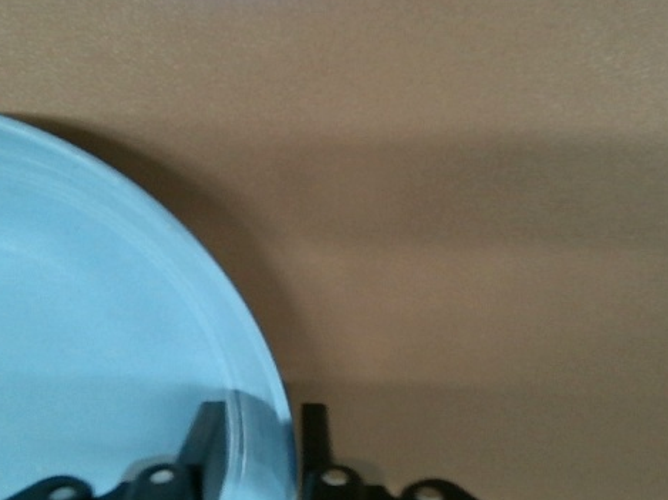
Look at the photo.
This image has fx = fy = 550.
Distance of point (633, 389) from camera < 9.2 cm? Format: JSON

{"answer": false}

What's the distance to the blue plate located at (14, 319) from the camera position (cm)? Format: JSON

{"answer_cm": 15.4}

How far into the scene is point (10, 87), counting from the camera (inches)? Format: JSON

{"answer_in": 5.7}

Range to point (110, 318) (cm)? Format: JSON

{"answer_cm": 15.4}

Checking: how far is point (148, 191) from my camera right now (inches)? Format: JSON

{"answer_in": 6.0}

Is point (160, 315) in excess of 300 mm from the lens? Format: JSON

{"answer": false}

